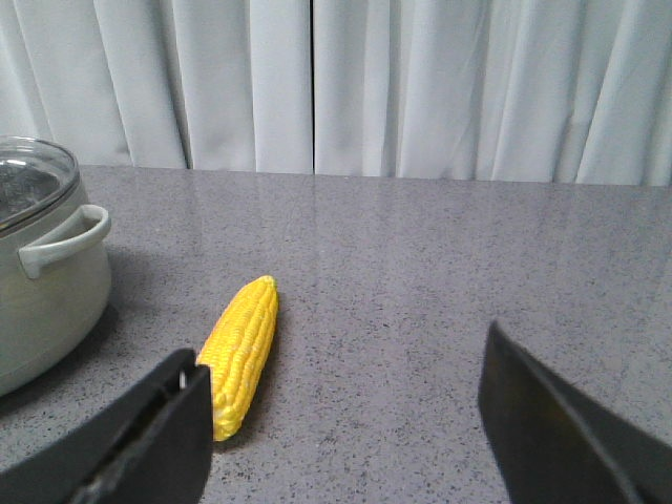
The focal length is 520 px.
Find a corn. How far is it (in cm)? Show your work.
Location: (236, 347)
Edge pixels: (204, 344), (263, 365)
Size in the image = √((263 - 204)² + (365 - 344)²) = 63 px
True size ≈ 4.5 cm
Distance from the camera = focal length × true size / size in the image = 520 × 4.5 / 63 = 37.1 cm
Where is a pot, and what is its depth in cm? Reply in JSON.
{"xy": [55, 267], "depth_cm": 37.0}
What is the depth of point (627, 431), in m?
0.077
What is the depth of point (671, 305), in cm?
50.4
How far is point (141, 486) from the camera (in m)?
0.081
